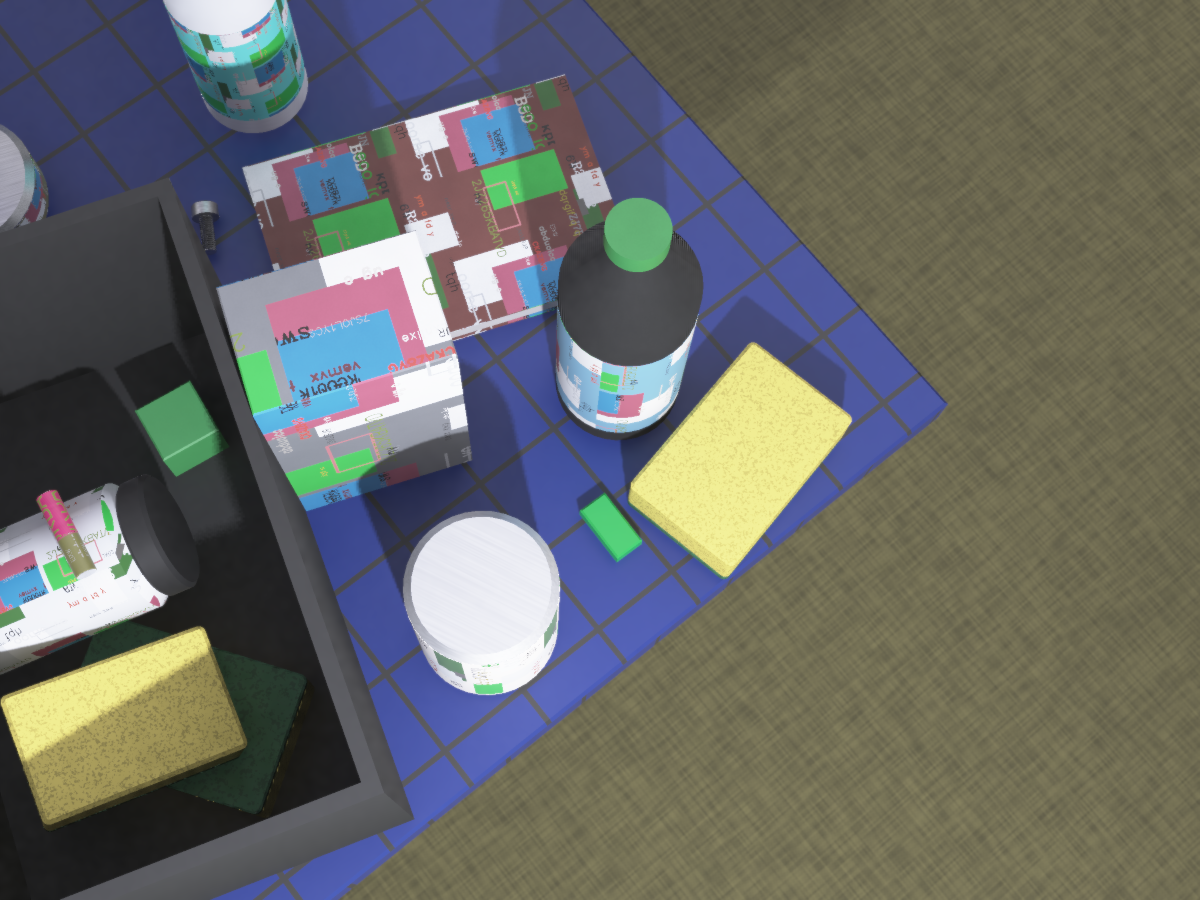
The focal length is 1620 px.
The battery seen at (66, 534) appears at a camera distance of 0.762 m.
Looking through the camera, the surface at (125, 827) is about 0.827 m away.
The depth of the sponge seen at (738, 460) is 0.858 m.
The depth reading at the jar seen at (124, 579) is 0.773 m.
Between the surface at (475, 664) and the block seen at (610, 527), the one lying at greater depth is the block seen at (610, 527).
